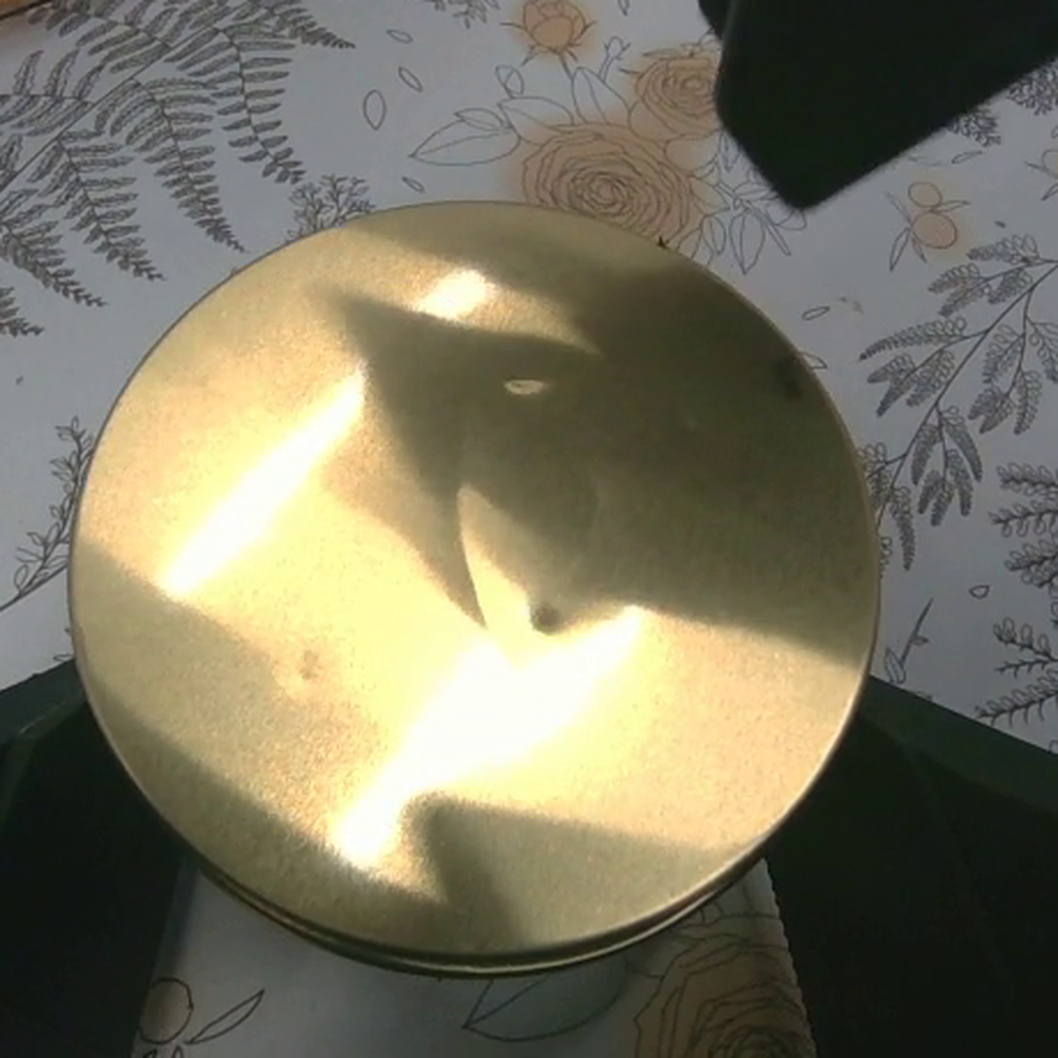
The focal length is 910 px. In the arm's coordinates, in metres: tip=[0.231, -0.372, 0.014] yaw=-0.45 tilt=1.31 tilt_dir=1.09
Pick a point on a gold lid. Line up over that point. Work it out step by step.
Gold lid: at (475, 579)
Where the gripper would land: (466, 622)
Offset right in the image ≈ -0.006 m
Offset up in the image ≈ -0.015 m, after correcting for the viewing angle (in raw pixels, the point is above the landing spot)
Image right, in the arm's axes = (cos(yaw), sin(yaw)) = (cos(-0.45), sin(-0.45)) = (0.900, -0.435)
Image up, in the arm's axes = (-sin(yaw), cos(yaw)) = (0.435, 0.900)
Move = offset right × image right + offset up × image up = -0.006 × (0.900, -0.435) + (-0.015) × (0.435, 0.900) = (-0.012, -0.011) m
New position = tip + move = (0.231, -0.372) + (-0.012, -0.011) = (0.219, -0.383) m
Distance to move = √((-0.012)² + (-0.011)²) = 0.016 m
Already lined up (within 0.02 m)? 0.016 < 0.02, so yes
